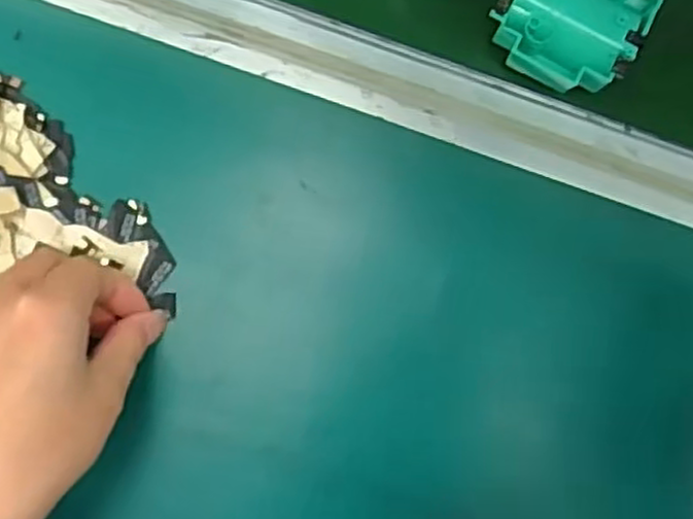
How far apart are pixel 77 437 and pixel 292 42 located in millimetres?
213

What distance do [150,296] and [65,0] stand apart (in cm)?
15.7

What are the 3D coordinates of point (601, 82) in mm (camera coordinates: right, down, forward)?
(127, -88, 364)

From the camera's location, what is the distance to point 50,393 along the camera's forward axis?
0.30m

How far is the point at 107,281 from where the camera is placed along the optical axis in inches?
14.17

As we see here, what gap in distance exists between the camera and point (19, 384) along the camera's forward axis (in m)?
0.29

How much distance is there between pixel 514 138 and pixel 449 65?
0.172 feet

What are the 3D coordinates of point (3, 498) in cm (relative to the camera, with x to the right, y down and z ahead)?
(-12.1, 8.4, 28.5)

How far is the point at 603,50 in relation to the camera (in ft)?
1.17

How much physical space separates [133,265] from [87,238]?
0.03 meters

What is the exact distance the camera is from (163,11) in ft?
1.27

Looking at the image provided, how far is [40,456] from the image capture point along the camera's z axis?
0.29 metres

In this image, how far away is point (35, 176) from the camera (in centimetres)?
38.1

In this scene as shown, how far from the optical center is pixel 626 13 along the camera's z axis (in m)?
0.35

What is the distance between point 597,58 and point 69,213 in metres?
0.27

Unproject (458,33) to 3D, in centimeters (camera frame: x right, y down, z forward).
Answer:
(6.1, -12.2, 39.7)

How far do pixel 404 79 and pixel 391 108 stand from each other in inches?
0.67

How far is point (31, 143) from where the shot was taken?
381 mm
